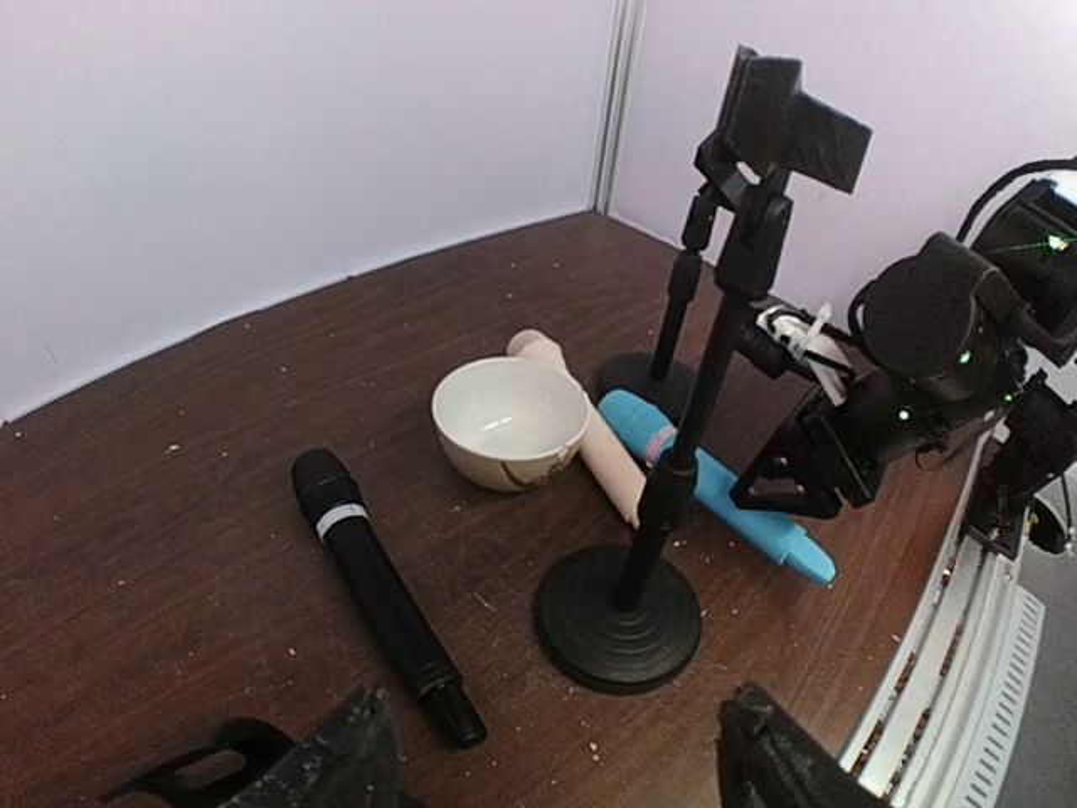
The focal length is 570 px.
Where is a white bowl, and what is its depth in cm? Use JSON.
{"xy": [510, 416], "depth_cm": 46.2}
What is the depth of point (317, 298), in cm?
62.9
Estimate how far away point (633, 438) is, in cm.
45.7
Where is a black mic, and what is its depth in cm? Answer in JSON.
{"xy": [327, 492], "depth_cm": 36.1}
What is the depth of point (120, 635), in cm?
28.9
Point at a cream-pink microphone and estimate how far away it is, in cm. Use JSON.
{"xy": [611, 463], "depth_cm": 43.1}
